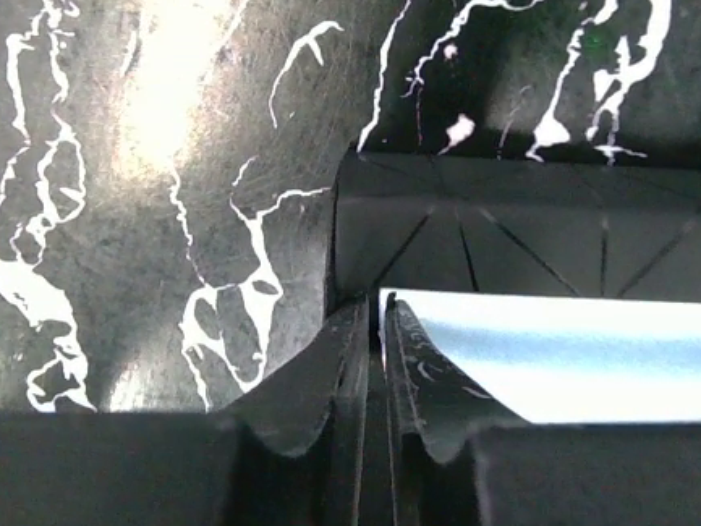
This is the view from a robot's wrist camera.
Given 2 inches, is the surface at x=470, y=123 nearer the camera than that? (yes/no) No.
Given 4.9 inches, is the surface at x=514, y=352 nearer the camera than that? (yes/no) No.
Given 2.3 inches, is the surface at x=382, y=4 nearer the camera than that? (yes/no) No.
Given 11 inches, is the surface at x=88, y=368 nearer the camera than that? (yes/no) Yes.
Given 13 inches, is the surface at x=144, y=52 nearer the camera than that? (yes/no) Yes.
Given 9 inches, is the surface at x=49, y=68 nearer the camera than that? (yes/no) Yes.
